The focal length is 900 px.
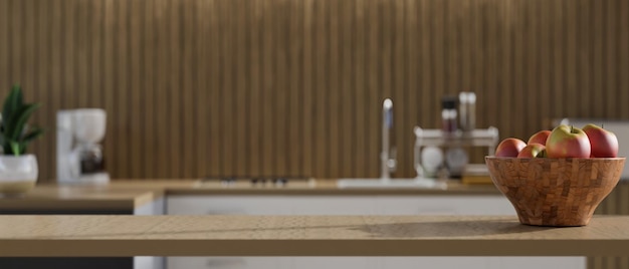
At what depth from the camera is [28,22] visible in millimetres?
4539

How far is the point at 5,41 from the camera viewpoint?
4535 millimetres

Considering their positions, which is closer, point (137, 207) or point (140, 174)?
point (137, 207)

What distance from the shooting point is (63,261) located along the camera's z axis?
338 cm

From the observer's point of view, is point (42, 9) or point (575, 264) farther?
point (42, 9)

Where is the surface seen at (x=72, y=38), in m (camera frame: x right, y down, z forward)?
(-1.21, -0.48, 4.52)

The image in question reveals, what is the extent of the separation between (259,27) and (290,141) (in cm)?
58

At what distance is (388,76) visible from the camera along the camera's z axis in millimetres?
4488

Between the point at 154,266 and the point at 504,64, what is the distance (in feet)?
6.52

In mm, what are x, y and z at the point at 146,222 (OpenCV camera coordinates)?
(-381, 199, 2047)

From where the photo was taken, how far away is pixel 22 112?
355 centimetres

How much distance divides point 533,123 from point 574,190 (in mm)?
2656

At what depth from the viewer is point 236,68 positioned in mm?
4500

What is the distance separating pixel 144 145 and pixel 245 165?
20.4 inches

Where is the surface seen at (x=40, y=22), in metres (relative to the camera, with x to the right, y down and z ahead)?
(-1.37, -0.56, 4.53)

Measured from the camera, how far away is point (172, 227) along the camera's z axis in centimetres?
195

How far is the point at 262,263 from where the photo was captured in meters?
3.79

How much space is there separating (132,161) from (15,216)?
2354 mm

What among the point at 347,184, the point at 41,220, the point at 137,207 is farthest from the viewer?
the point at 347,184

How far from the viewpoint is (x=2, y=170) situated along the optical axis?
337 cm

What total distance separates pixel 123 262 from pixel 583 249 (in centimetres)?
206

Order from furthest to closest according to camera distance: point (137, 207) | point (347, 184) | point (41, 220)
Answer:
1. point (347, 184)
2. point (137, 207)
3. point (41, 220)

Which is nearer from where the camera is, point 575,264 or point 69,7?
point 575,264
